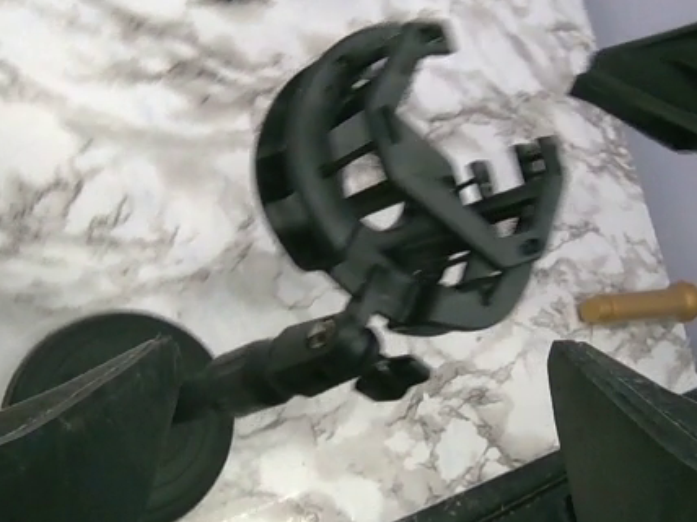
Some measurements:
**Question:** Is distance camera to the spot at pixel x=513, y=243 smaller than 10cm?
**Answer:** No.

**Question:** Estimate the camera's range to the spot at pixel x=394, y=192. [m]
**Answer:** The spot at pixel x=394, y=192 sits about 0.182m away.

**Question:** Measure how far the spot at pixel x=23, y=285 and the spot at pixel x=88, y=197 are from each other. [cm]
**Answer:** Around 5.9cm.

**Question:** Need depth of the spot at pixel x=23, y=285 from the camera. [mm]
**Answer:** Estimated at 314mm.

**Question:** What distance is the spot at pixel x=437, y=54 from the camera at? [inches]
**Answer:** About 7.8in.

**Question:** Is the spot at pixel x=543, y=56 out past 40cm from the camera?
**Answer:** Yes.

